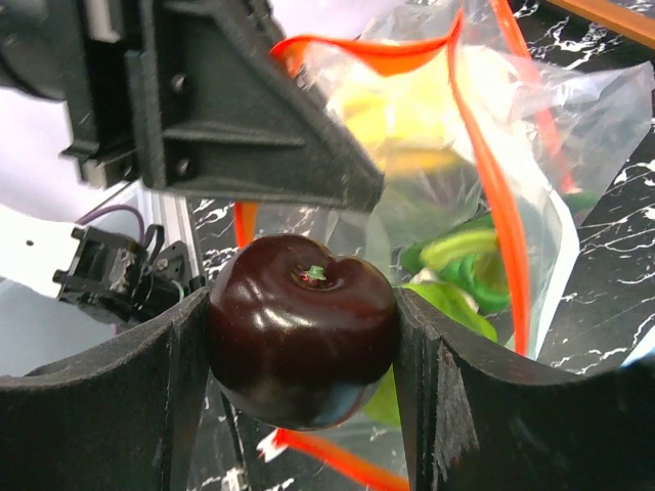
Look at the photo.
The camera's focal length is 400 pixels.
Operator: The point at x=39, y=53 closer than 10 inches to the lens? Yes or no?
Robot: Yes
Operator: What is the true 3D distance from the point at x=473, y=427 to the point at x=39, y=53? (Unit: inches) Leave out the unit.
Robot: 6.7
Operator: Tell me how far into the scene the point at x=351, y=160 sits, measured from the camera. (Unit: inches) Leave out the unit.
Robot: 5.7
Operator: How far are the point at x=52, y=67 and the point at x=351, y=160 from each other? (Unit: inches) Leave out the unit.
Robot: 4.3
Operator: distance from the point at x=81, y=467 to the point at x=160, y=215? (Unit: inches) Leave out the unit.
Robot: 23.8
